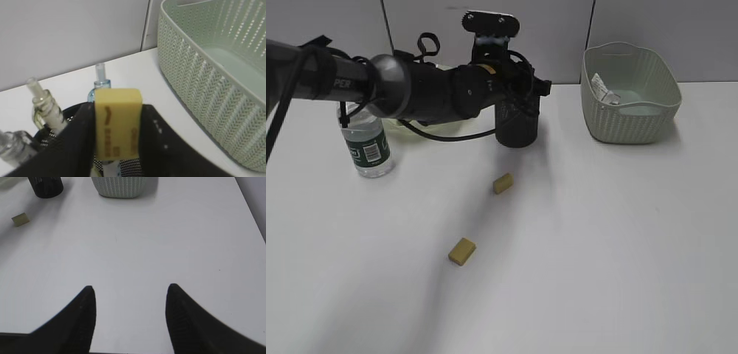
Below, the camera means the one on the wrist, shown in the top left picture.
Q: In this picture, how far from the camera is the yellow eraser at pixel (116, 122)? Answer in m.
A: 0.107 meters or so.
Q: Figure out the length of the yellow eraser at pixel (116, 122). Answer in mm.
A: Approximately 33 millimeters.
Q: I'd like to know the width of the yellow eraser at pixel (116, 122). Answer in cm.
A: 1.9 centimeters or so.
